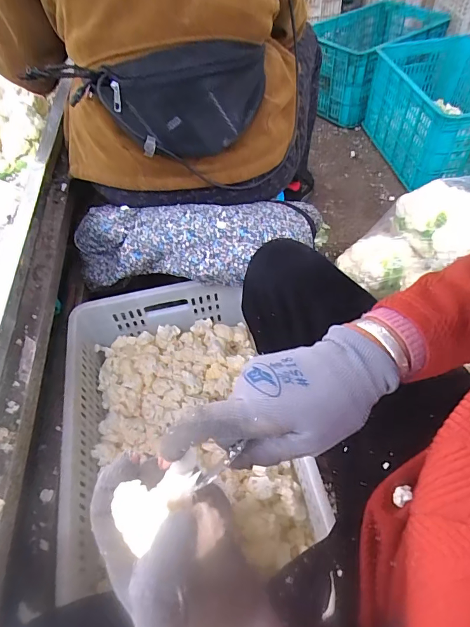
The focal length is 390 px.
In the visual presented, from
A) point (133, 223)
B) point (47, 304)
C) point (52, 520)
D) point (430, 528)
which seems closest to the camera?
point (430, 528)

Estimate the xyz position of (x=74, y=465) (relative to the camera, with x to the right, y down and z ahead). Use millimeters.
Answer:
(-239, 227, 586)

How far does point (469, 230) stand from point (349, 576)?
567 mm

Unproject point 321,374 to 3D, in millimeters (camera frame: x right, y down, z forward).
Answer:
(56, 40, 258)

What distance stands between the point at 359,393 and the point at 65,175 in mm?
752

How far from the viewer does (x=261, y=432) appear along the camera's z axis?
245 mm

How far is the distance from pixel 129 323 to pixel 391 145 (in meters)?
1.203

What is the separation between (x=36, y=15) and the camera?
0.685 meters

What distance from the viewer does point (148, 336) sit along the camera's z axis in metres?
0.806

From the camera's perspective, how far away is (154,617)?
0.192 meters

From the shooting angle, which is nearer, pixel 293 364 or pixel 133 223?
pixel 293 364

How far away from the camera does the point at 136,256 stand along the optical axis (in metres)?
0.693

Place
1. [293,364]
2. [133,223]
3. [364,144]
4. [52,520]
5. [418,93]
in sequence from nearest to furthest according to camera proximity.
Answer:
[293,364], [52,520], [133,223], [418,93], [364,144]

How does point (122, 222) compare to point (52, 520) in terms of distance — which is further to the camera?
point (122, 222)

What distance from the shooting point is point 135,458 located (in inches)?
10.08

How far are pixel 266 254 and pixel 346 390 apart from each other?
0.952 feet

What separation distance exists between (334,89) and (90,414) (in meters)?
1.679

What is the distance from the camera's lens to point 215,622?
0.698 ft

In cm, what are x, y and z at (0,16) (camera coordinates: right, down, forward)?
(-40.7, -51.6, 68.5)

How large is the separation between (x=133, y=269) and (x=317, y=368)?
1.695 ft

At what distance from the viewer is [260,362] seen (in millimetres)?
274

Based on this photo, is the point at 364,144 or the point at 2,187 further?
the point at 364,144

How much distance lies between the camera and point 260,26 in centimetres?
65.9
